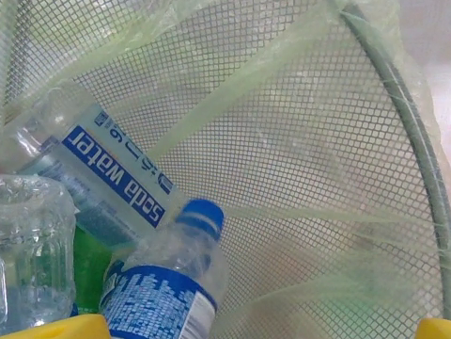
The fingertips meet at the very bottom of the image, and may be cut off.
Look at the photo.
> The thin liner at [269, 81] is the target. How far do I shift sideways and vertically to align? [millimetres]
Right by 2 millimeters / up by 40 millimeters.
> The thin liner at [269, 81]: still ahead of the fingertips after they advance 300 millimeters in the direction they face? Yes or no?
No.
